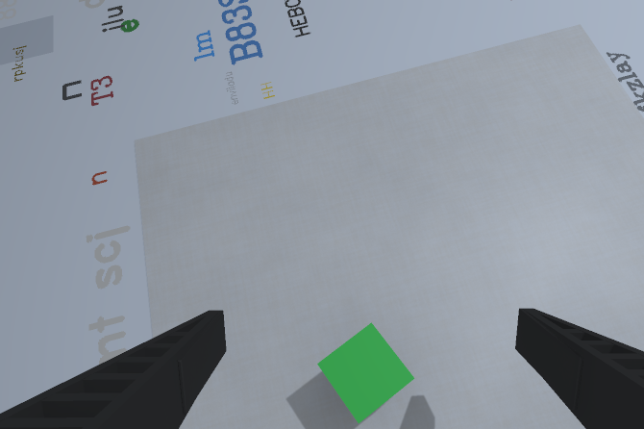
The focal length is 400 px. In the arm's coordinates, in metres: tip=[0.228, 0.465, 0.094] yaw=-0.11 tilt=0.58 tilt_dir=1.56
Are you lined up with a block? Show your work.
Block: at (365, 372)
Spot straight below the gripper: (371, 342)
Error right in the image ≈ -0.004 m
Error up in the image ≈ -0.013 m
Image right, in the arm's axes = (cos(yaw), sin(yaw)) = (cos(-0.11), sin(-0.11)) = (0.994, -0.110)
Image up, in the arm's axes = (-sin(yaw), cos(yaw)) = (0.110, 0.994)
Move = error right · image right + error up · image up = -0.004 · (0.994, -0.110) + (-0.013) · (0.110, 0.994) = (-0.005, -0.012) m
Goal = tip + move = (0.228, 0.465) + (-0.005, -0.012) = (0.223, 0.453) m
Distance to move = √((-0.005)² + (-0.012)²) = 0.013 m
Lined up (within 0.02 m)? 0.013 < 0.02, so yes
